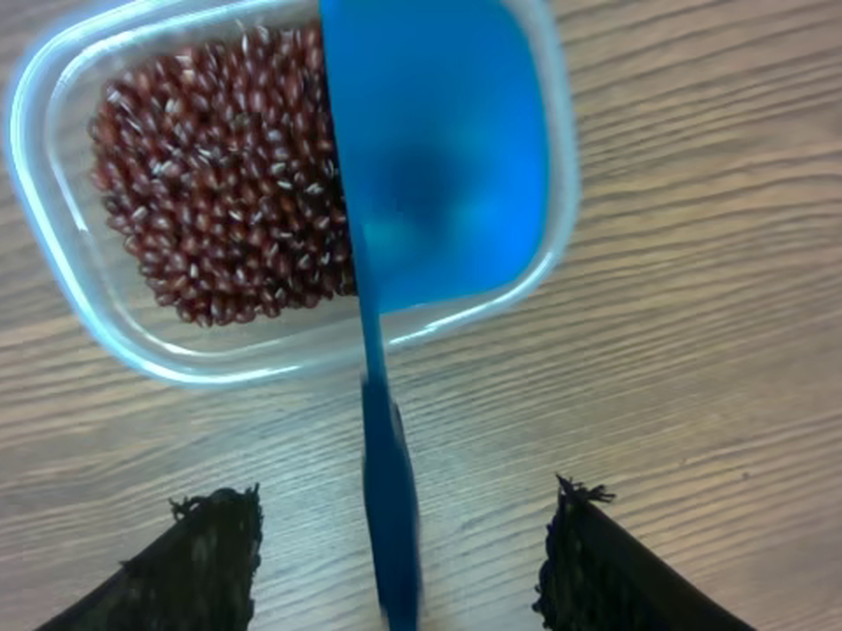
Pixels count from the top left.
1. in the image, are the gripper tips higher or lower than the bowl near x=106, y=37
lower
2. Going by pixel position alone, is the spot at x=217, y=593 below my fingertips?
yes
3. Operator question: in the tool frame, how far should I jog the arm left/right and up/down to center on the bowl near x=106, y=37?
8.1 cm left; 7.5 cm up
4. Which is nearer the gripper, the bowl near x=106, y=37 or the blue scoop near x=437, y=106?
the blue scoop
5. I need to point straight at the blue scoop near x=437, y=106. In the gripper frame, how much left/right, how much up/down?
0.7 cm right; 5.7 cm up
